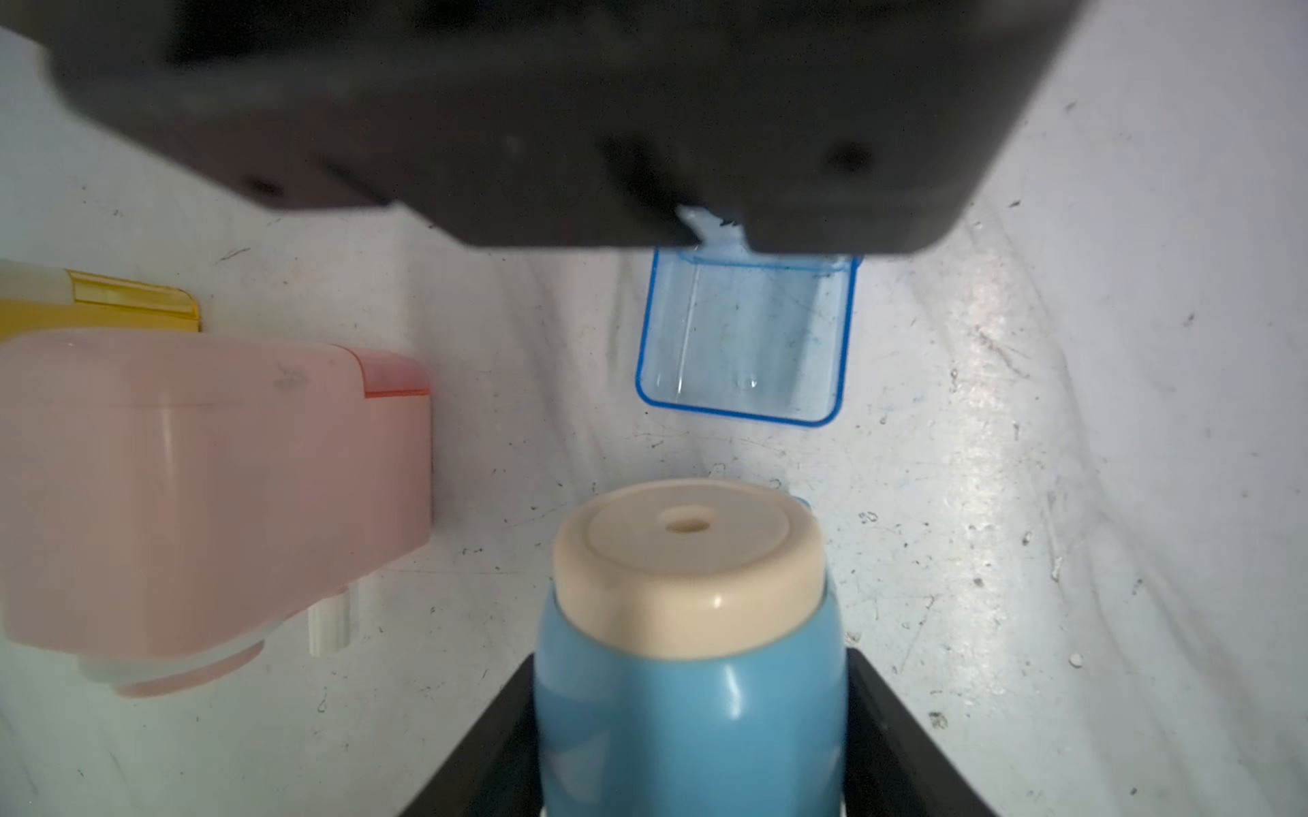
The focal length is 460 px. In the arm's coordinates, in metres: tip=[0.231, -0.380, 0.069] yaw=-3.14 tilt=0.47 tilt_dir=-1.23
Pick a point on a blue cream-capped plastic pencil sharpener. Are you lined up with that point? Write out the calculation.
Blue cream-capped plastic pencil sharpener: pixel (689, 728)
Going straight down, the gripper lands at: (668, 667)
Error right in the image: about 0.008 m
Error up in the image: about 0.012 m, ignoring height (the point only appears below the landing spot because of the viewpoint)
Image right, in the arm's axes = (cos(yaw), sin(yaw)) = (cos(-3.14), sin(-3.14)) = (-1.000, -0.002)
Image up, in the arm's axes = (-sin(yaw), cos(yaw)) = (0.002, -1.000)
Move = error right * image right + error up * image up = 0.008 * (-1.000, -0.002) + 0.012 * (0.002, -1.000) = (-0.008, -0.012) m
Target = tip + move = (0.231, -0.380) + (-0.008, -0.012) = (0.223, -0.392) m
Distance to move = sqrt((-0.008)^2 + (-0.012)^2) = 0.014 m
Lined up (within 0.02 m)? 0.014 < 0.02, so yes
